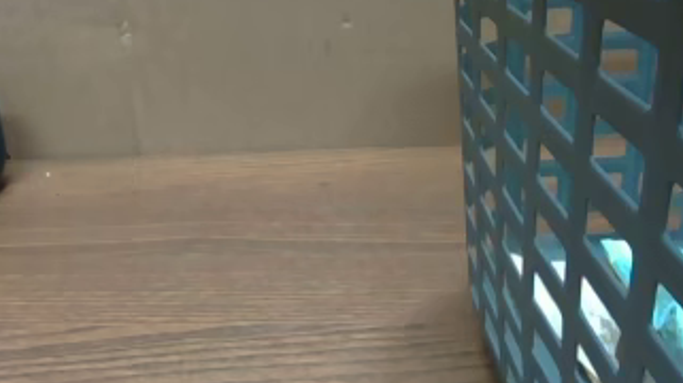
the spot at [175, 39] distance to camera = 592 mm
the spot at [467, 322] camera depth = 414 mm
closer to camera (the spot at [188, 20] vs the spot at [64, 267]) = The spot at [64, 267]
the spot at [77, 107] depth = 617 mm
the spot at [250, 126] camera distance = 630 mm
